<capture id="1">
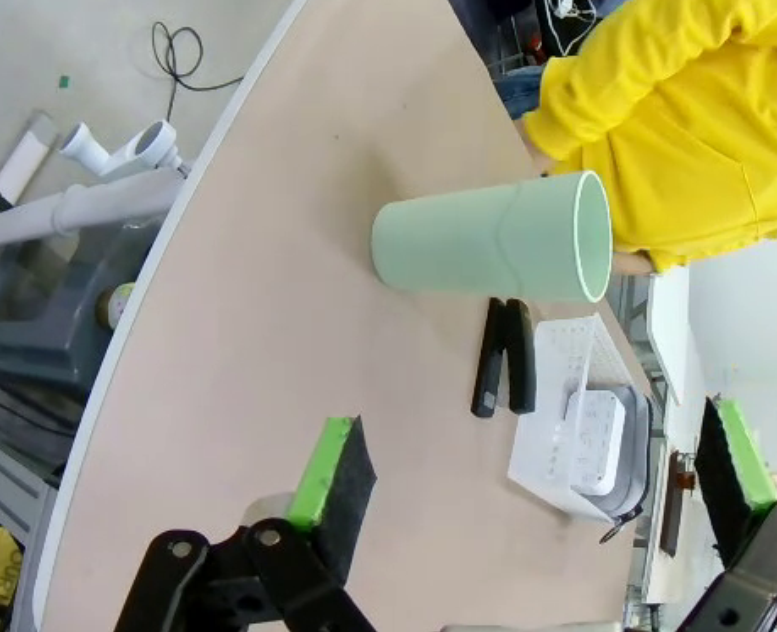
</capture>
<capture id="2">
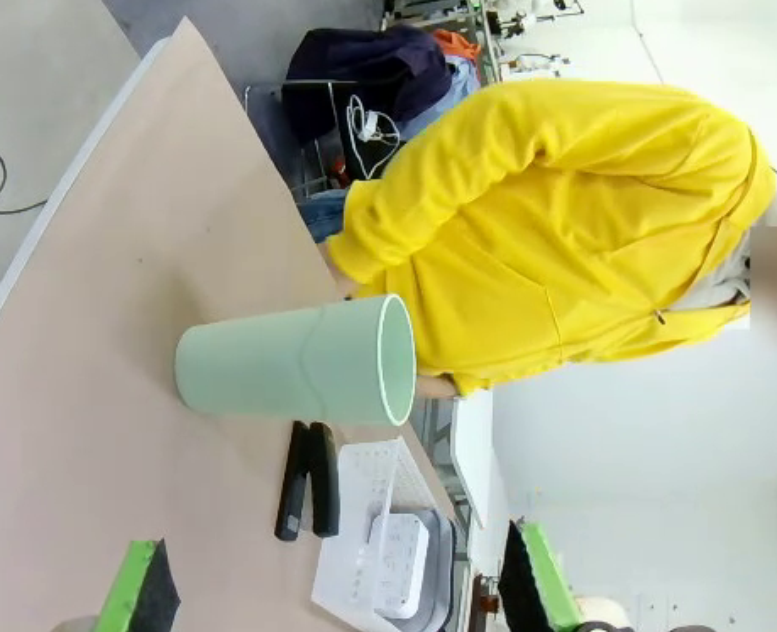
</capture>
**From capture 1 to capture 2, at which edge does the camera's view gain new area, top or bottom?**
top

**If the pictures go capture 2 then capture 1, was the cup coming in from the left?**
yes

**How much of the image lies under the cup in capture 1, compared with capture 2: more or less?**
more

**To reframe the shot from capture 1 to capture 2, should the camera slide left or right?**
right

